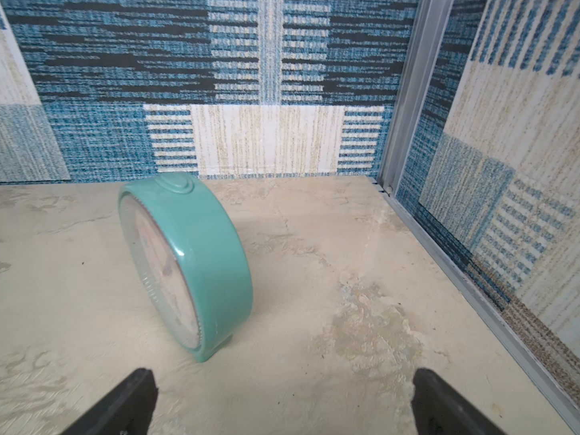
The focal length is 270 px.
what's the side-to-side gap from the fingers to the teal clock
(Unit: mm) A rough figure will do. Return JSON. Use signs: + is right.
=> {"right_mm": -57}
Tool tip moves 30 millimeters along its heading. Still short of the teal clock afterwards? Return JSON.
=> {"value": true}
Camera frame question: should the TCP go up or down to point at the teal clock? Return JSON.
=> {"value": "up"}
